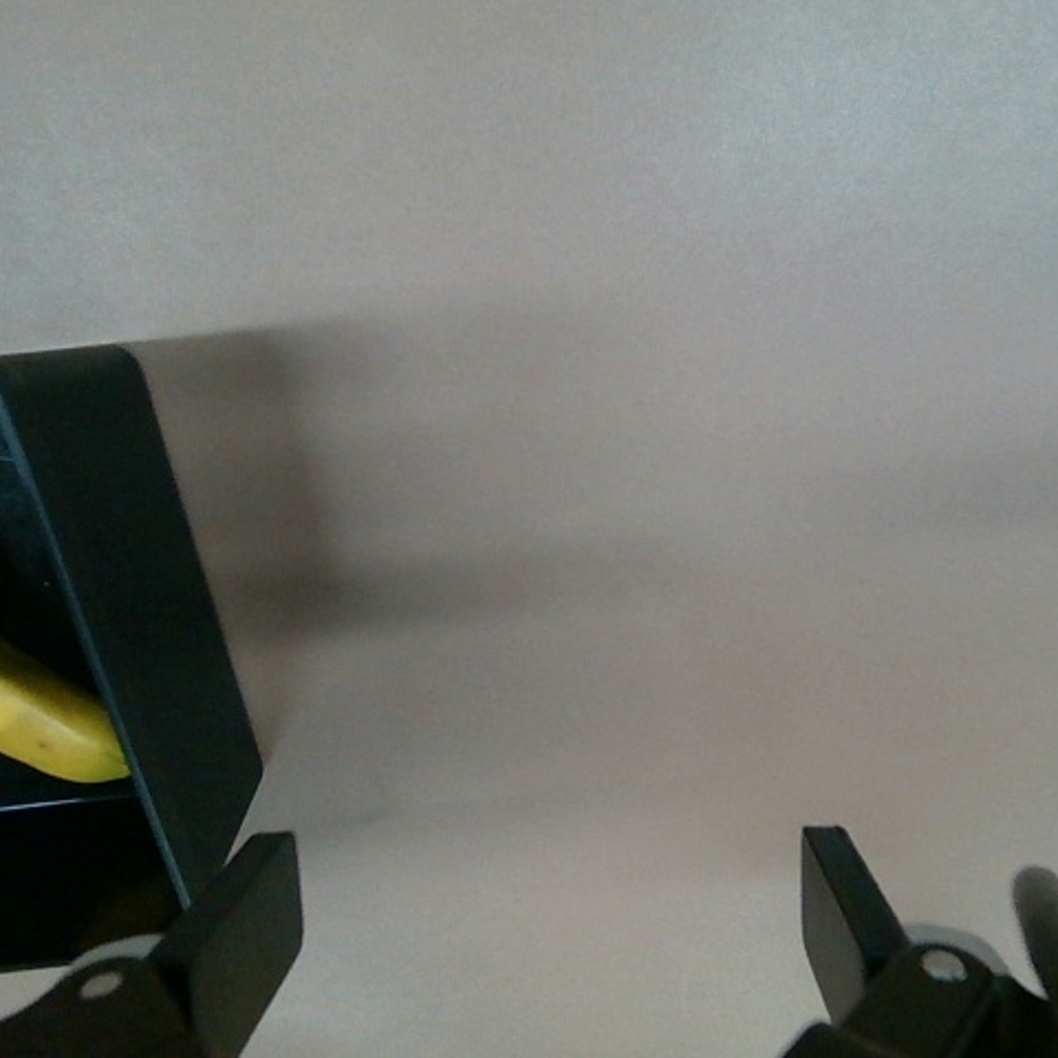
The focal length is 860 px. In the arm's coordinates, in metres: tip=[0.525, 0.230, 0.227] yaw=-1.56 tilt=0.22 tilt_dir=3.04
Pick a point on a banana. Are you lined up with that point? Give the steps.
Banana: pixel (7, 719)
Spot straight below the gripper: (589, 496)
Offset right in the image ~ -0.254 m
Offset up in the image ~ -0.086 m
Image right, in the arm's axes = (cos(yaw), sin(yaw)) = (cos(-1.56), sin(-1.56)) = (0.011, -1.000)
Image up, in the arm's axes = (-sin(yaw), cos(yaw)) = (1.000, 0.011)
Move = offset right * image right + offset up * image up = -0.254 * (0.011, -1.000) + (-0.086) * (1.000, 0.011) = (-0.089, 0.253) m
Target = tip + move = (0.525, 0.230) + (-0.089, 0.253) = (0.436, 0.483) m
Length of the move = sqrt((-0.089)**2 + 0.253**2) = 0.268 m
Lined up (within 0.02 m)? 0.268 >= 0.02, so no
